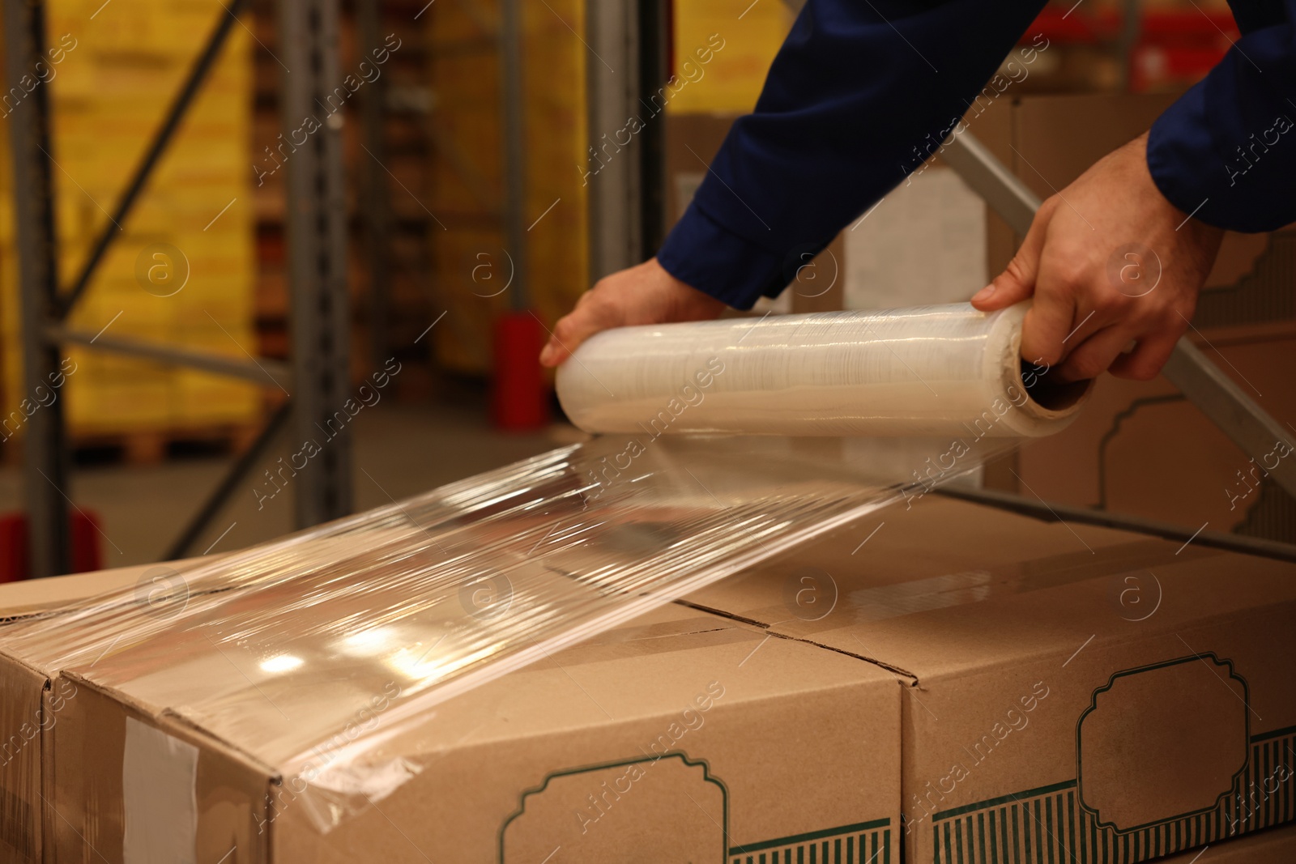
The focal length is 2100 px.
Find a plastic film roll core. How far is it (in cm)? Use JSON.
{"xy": [822, 376], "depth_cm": 176.3}
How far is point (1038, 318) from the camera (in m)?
1.634
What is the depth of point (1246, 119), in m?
1.620
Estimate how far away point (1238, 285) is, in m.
2.319
